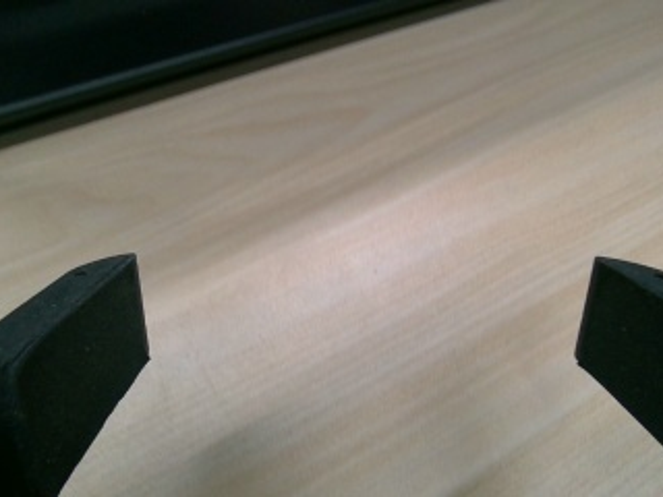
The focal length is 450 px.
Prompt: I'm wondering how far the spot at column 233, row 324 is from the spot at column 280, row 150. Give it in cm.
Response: 10.5 centimetres

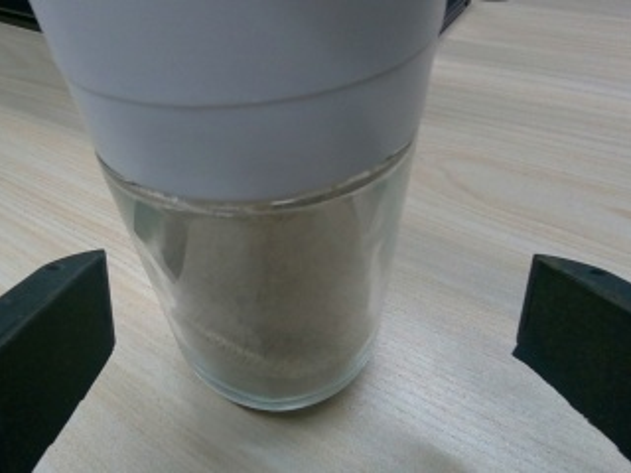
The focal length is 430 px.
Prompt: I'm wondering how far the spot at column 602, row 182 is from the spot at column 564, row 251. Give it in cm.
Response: 4.7 centimetres

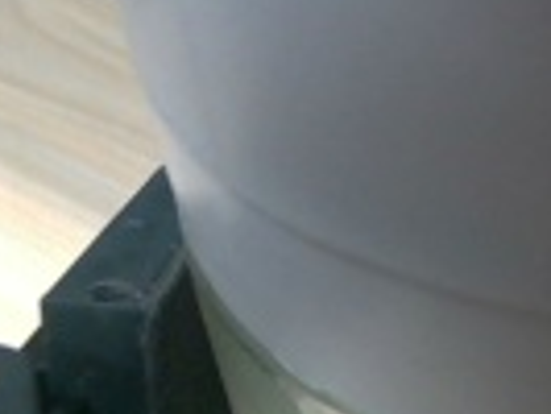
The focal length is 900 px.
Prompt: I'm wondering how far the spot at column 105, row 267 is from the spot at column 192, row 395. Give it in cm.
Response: 1.4 centimetres

